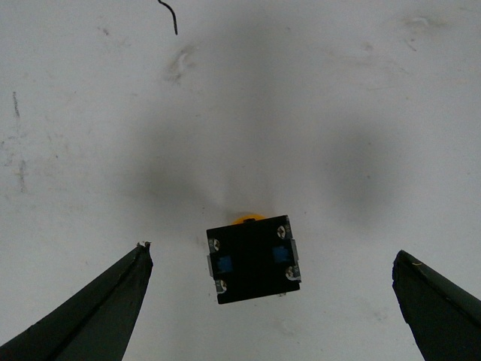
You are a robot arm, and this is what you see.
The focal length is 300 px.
How far is the yellow button at pixel x=253, y=258 beyond where the jaws currently end, along the gripper axis? A rough figure will do.
~1 cm.
Is the yellow button at pixel x=253, y=258 within 2.9 cm of the gripper's line of approach? Write 1 for yes and 0 for no.
1
